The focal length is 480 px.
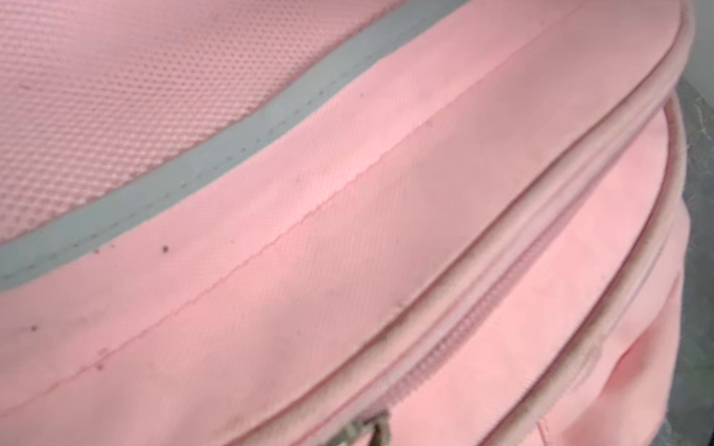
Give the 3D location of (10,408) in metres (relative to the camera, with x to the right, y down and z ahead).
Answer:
(-0.053, 0.026, 0.070)

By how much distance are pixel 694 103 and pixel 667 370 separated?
40.8cm

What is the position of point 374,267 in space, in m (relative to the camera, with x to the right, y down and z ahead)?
(0.003, 0.008, 0.094)

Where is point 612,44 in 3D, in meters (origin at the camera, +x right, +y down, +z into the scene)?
(0.070, -0.045, 0.136)

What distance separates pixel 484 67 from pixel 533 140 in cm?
2.3

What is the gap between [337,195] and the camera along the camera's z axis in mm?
101

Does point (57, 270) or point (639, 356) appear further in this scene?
point (639, 356)

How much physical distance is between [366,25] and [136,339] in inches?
3.62

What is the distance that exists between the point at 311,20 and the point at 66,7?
59 millimetres

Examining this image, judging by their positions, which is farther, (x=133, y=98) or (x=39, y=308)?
(x=133, y=98)

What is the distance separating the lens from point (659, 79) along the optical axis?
13.1cm

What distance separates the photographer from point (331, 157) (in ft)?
0.337

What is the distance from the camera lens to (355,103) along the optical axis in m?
0.109

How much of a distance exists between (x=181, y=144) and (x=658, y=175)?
125mm

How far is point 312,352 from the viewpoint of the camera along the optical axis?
8.3 centimetres

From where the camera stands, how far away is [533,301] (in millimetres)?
110

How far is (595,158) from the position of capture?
0.116 metres

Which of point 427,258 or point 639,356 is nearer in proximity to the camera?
point 427,258

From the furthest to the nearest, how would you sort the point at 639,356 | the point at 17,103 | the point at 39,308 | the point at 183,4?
the point at 639,356 → the point at 183,4 → the point at 17,103 → the point at 39,308

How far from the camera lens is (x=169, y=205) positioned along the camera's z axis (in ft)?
0.295

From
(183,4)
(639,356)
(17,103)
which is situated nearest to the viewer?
(17,103)

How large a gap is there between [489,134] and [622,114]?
0.036m

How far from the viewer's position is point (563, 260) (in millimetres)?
116
